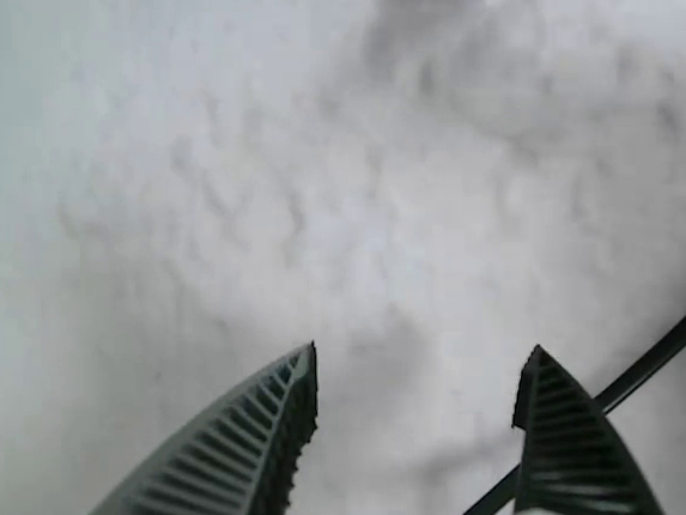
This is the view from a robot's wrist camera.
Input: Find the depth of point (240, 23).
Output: around 0.207 metres
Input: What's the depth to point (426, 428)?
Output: around 0.162 metres
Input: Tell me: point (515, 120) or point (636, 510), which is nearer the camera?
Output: point (636, 510)
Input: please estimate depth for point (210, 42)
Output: around 0.208 metres
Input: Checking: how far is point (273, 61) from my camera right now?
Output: around 0.200 metres
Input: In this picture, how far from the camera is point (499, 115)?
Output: around 0.174 metres
